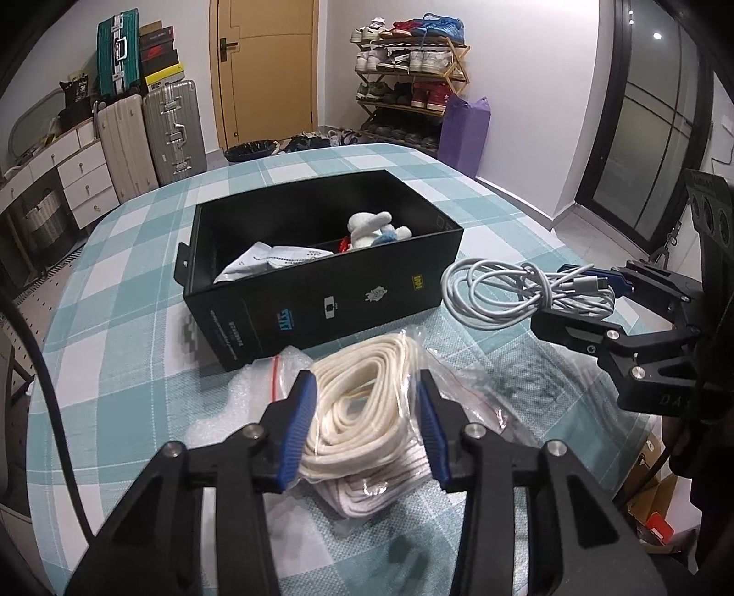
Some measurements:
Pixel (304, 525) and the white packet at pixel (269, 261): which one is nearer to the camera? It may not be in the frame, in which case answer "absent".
pixel (304, 525)
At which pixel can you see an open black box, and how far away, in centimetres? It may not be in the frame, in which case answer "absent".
(321, 279), 15.7 cm
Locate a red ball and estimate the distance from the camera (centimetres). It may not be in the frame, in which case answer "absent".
absent
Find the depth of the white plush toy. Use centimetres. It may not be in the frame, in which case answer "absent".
20.8
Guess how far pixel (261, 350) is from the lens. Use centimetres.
17.4
